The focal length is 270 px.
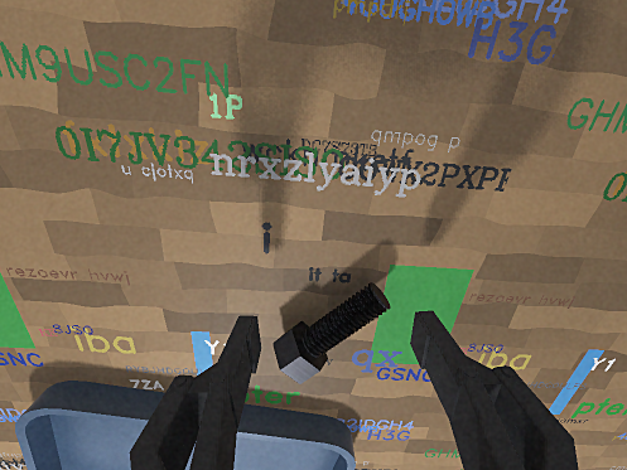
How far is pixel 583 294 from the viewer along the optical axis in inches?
7.32

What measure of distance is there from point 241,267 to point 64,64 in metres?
0.13

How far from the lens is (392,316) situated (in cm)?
19.2

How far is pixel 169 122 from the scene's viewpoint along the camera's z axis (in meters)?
0.14

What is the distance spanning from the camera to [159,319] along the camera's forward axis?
0.19m

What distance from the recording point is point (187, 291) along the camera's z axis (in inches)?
7.14

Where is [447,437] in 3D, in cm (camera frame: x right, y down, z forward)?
(12.6, 19.1, 25.2)

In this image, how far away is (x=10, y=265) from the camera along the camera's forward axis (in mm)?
172

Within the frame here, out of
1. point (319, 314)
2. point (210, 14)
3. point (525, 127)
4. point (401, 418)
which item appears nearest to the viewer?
point (210, 14)

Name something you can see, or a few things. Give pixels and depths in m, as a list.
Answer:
- tray (112, 442): 0.243 m
- bolt (327, 334): 0.167 m

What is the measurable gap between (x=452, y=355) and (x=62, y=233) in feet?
0.72

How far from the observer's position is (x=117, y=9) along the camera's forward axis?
4.74 inches

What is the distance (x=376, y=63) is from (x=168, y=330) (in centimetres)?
21.2

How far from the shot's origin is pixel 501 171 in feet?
0.49

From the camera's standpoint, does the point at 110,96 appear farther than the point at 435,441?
No

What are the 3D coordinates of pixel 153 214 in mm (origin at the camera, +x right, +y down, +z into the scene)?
(-93, -12, 159)

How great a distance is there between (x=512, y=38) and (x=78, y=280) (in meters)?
0.28

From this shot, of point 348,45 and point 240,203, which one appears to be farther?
point 240,203
